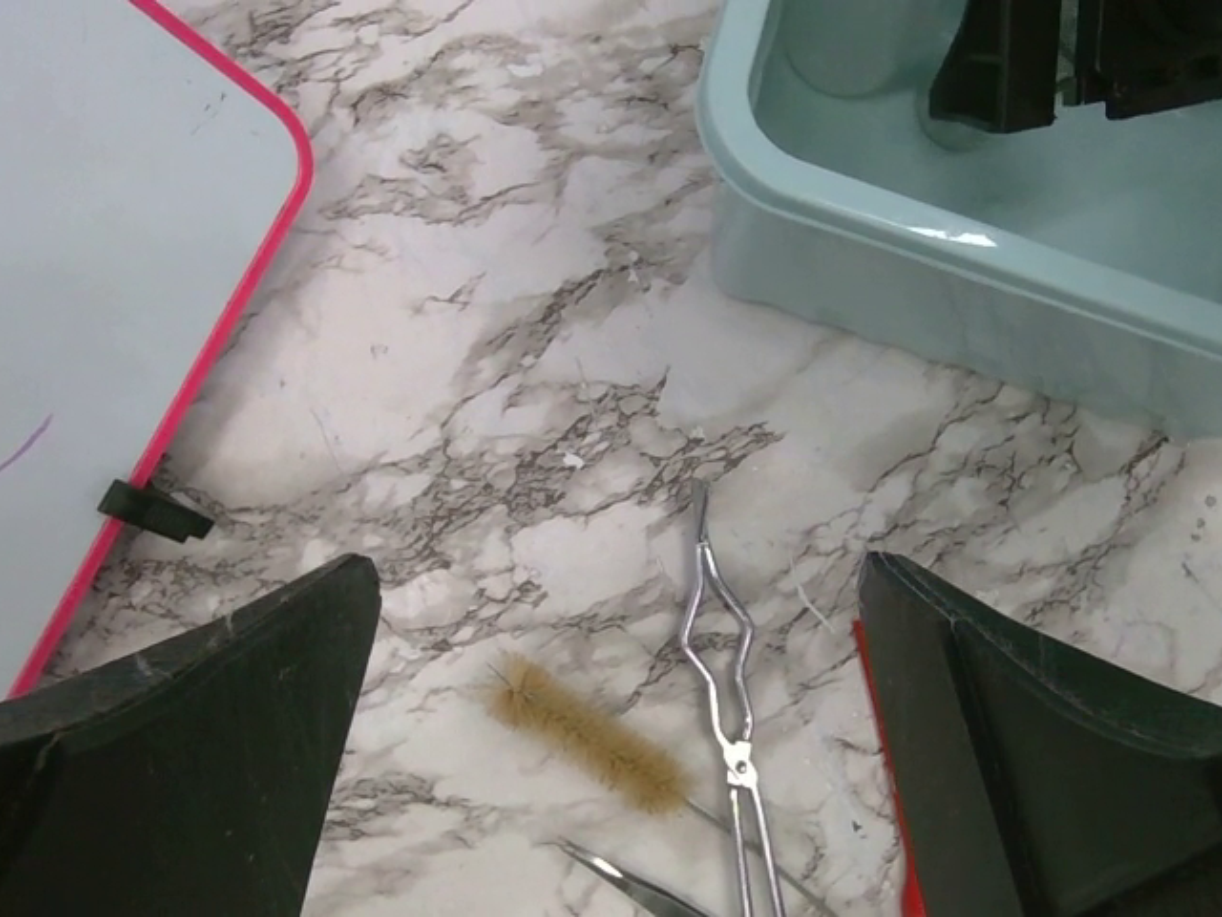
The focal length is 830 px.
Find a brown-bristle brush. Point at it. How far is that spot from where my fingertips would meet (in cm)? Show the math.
Where the fingertips would meet: pixel (622, 573), depth ≈ 14.9 cm
Brown-bristle brush: pixel (533, 705), depth ≈ 31.9 cm
Forward = object depth - fingertip depth = 31.9 - 14.9 = 17.0 cm
Right of the fingertips ≈ -4.3 cm
Down from the fingertips ≈ 7.3 cm
Straight-line distance = √(forward² + right² + down²) = √(17.0² + (-4.3)² + 7.3²) = 19.0 cm
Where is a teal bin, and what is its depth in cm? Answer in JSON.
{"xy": [1186, 266], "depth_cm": 39.3}
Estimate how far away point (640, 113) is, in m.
0.377
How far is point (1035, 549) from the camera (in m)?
0.372
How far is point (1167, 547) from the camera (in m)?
0.380
